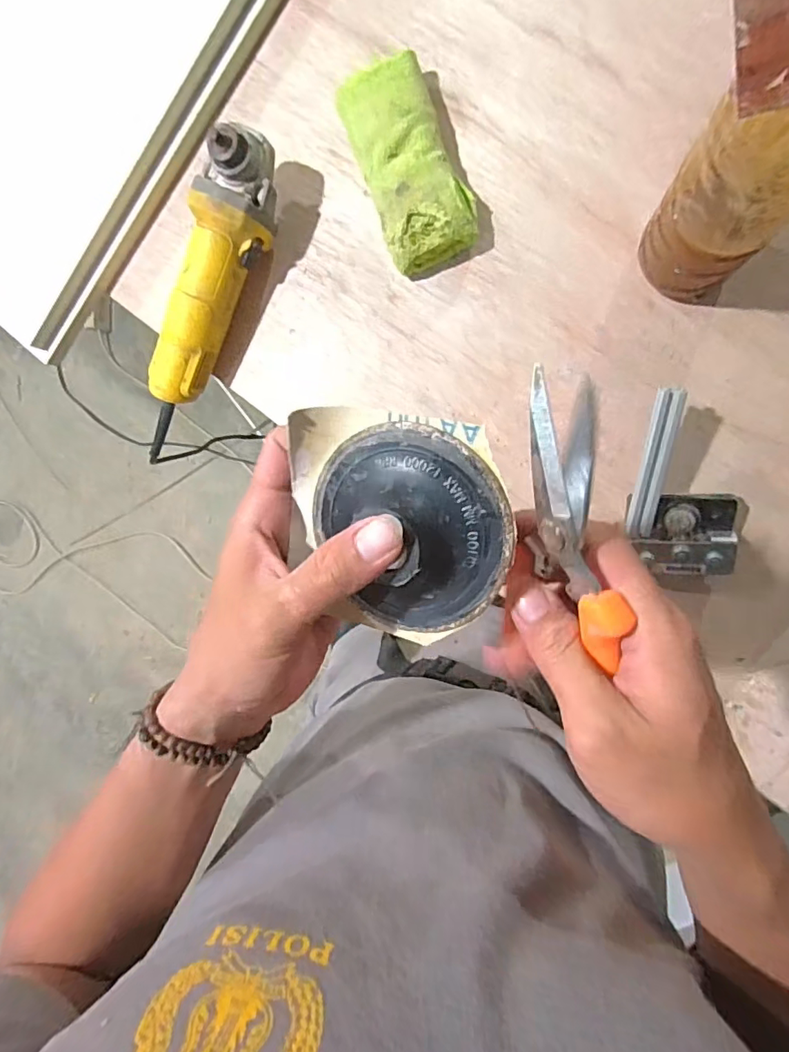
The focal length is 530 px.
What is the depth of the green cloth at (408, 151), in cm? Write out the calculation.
Opposite edges: (363, 68), (446, 267)
True size ≈ 20.6 cm
Apparent size = sqrt((446 - 363)^2 + (267 - 68)^2) = 216 px
Depth = focal length * true size / apparent size = 530 * 20.6 / 216 = 50.5 cm
